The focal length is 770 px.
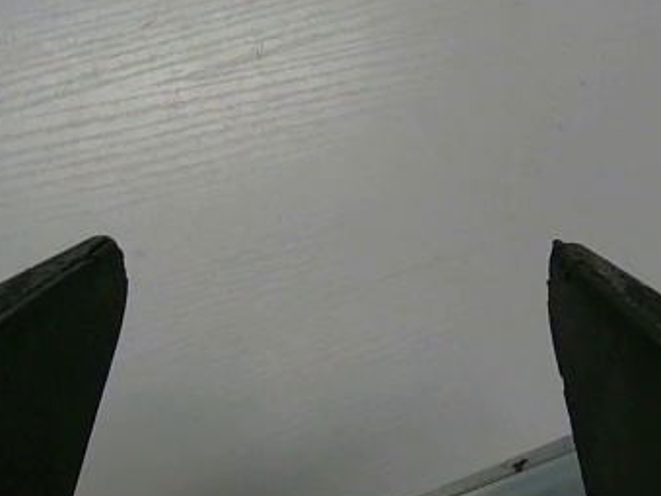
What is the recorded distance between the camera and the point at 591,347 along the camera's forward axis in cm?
12.1

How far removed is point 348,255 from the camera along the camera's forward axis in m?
0.331

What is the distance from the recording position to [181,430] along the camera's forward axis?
1.039 feet

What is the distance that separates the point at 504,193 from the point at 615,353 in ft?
0.797

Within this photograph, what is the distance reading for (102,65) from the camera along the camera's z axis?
31.2 cm

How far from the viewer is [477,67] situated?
0.343 meters

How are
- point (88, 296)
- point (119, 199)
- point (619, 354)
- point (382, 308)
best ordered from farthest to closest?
point (382, 308), point (119, 199), point (88, 296), point (619, 354)

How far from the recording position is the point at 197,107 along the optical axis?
319mm

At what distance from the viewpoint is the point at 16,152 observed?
30.5cm

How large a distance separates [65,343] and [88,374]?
14 millimetres

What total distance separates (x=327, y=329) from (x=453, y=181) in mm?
86

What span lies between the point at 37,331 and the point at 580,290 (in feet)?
0.279

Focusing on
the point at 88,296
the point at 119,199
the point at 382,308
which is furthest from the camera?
the point at 382,308

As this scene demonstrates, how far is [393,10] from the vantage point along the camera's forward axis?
336mm

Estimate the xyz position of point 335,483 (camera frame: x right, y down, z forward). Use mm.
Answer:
(2, 97, 329)

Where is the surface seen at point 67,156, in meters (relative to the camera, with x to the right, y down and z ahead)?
(-0.106, -0.037, 0.309)

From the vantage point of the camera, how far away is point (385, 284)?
1.095 ft

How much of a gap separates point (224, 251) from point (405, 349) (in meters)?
0.088

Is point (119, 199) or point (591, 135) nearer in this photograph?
point (119, 199)

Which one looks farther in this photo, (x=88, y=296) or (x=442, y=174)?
(x=442, y=174)

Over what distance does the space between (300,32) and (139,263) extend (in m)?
0.120

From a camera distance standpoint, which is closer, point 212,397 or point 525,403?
point 212,397

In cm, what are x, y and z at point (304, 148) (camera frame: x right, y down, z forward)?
(-1.1, -4.3, 32.8)
